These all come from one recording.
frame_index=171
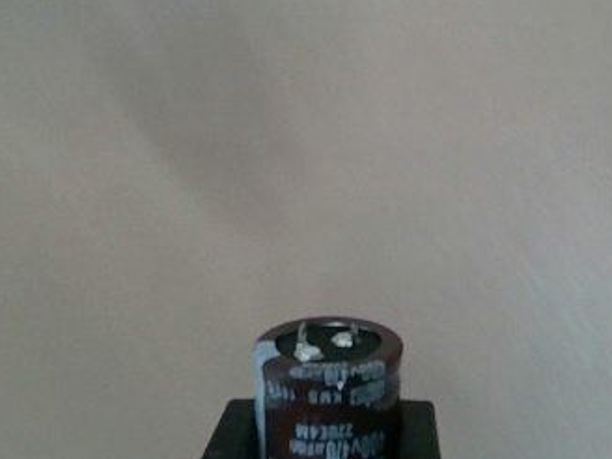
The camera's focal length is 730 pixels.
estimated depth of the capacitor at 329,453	14 cm
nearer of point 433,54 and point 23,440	point 433,54
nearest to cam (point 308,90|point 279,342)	point 279,342
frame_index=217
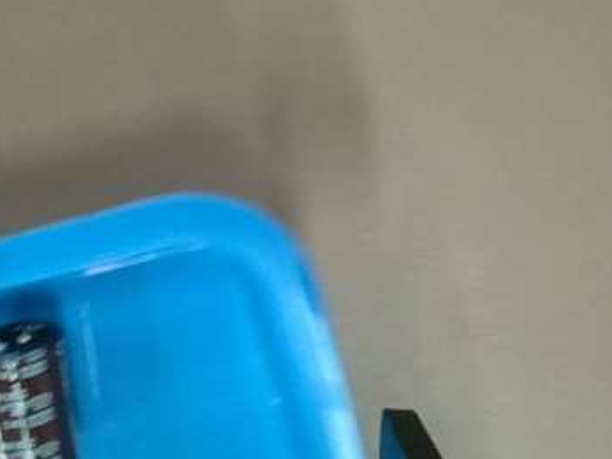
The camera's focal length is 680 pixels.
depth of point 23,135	21 cm
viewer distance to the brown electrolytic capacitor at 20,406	20 cm
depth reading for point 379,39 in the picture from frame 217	21 cm
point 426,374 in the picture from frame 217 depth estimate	24 cm
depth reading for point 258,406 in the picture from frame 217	23 cm
